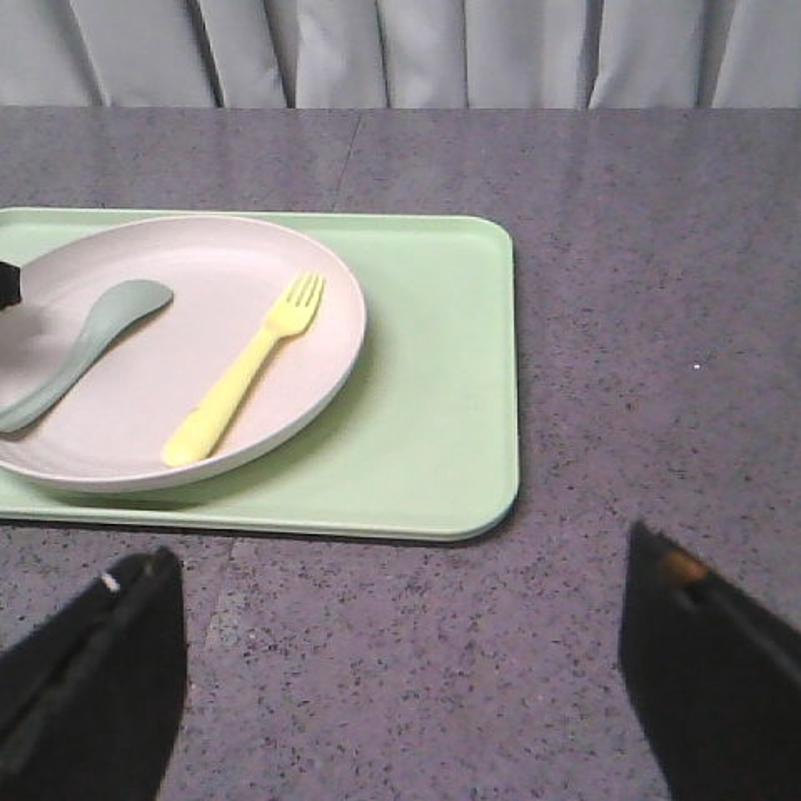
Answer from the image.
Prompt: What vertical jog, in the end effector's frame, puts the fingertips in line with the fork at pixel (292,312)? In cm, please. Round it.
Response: 6 cm down

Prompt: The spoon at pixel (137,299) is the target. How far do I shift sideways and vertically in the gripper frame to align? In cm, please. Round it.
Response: 15 cm to the left, 5 cm down

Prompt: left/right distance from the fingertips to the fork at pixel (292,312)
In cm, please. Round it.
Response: 6 cm to the left

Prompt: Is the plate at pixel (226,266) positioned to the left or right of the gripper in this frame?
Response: Left

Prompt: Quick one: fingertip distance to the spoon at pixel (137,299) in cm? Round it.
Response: 41 cm

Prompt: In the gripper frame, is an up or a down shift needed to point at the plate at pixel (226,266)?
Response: Down

